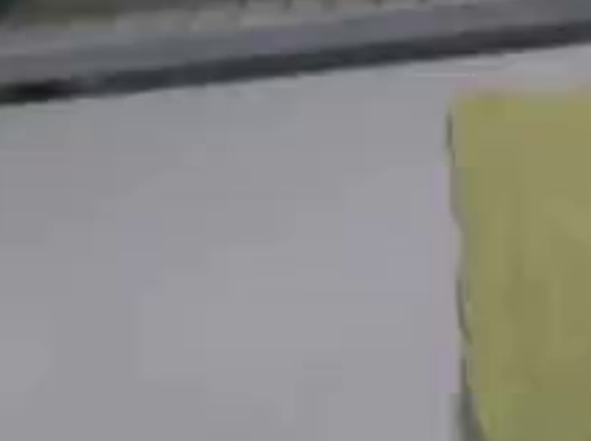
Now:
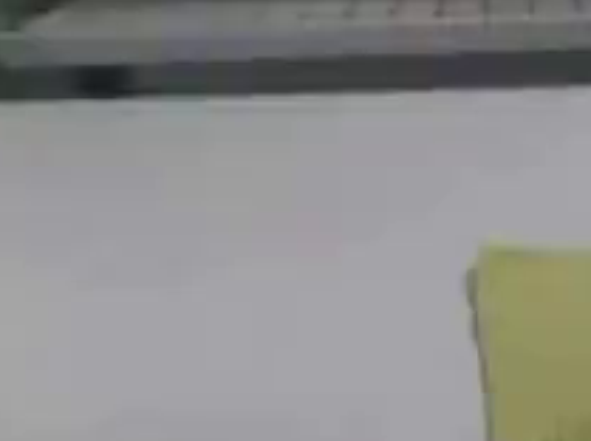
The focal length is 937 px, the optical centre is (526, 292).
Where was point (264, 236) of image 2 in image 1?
[150, 228]
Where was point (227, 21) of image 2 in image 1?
[157, 28]
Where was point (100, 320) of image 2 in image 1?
out of view
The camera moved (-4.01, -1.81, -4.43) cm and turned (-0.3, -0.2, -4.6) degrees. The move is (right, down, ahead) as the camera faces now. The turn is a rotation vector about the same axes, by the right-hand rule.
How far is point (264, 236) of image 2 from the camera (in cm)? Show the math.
In image 1: (150, 228)
Lens distortion: small
With the camera's turn undone = (150, 228) rotated by (0.3, 0.2, 4.6) degrees = (160, 193)
Parallax in x = 160 - 264 = -104 px
Pixels from centre = 160 - 526 = -366 px
Depth = (focal length · move right - pixels from centre · move ahead) / parallax = (937 · (-4.01) - (-366) · (-4.43)) / (-104) = (-3757.37 - 1621.38) / (-104) = -5378.75 / (-104) = 51.7 cm
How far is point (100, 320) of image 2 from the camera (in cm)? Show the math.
In image 1: out of view, so can't triangulate
Depth ≈ 43.6 cm
